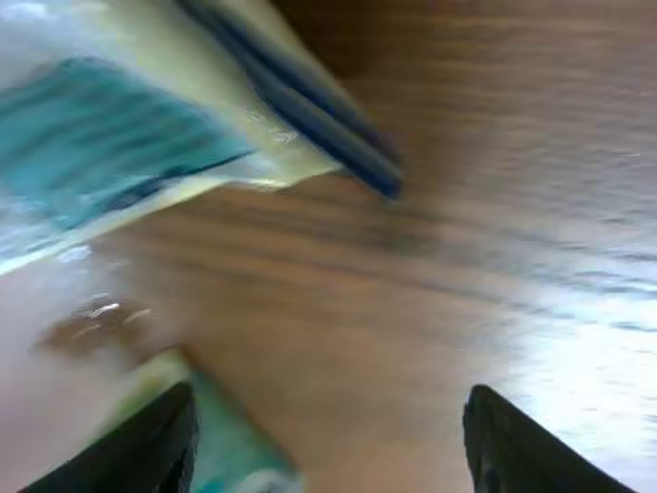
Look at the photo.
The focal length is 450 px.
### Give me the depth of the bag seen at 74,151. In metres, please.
Roughly 0.091 metres.

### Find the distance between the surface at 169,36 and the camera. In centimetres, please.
Roughly 6.5 centimetres.

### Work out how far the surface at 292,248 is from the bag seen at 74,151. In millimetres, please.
Roughly 59 millimetres.

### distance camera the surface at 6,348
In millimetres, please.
Roughly 180 millimetres.

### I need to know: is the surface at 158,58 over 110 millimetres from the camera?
No.

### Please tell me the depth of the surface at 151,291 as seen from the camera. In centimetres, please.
Roughly 14.7 centimetres.

